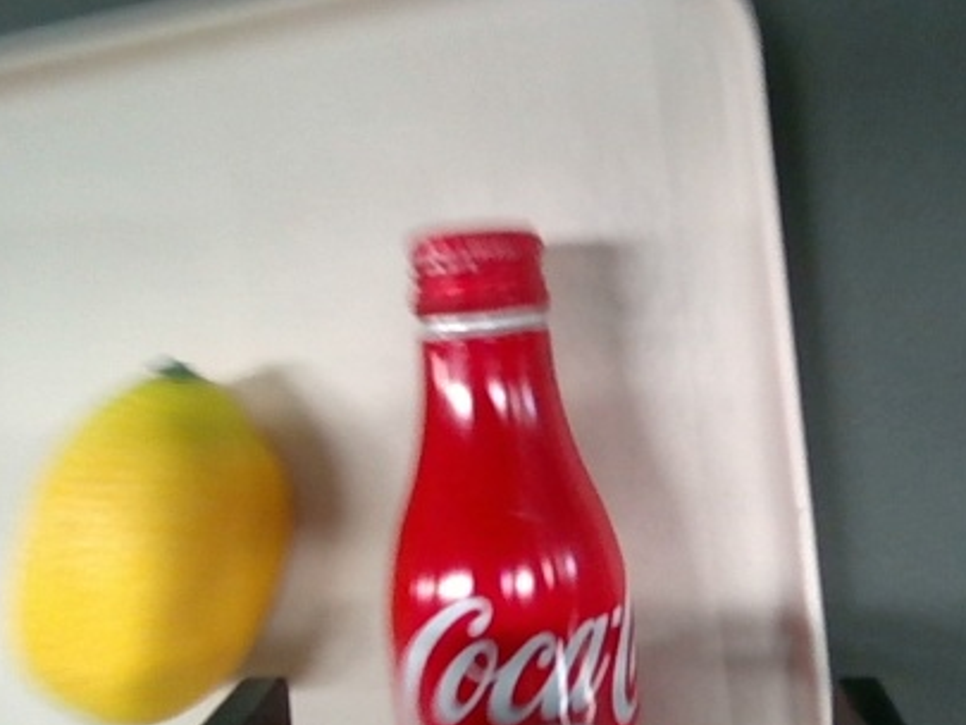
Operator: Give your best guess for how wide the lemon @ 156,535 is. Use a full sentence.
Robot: Side to side, the width of the lemon @ 156,535 is about 6 centimeters.
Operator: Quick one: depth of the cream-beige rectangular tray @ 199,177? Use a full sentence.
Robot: The distance from the camera to the cream-beige rectangular tray @ 199,177 is 26 centimeters.
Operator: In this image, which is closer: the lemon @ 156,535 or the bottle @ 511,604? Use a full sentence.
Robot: Measured from the camera, the closer of the lemon @ 156,535 and the bottle @ 511,604 is the bottle.
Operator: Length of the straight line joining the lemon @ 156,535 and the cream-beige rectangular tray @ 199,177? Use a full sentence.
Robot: From the lemon @ 156,535 to the cream-beige rectangular tray @ 199,177 it is 11 centimeters.
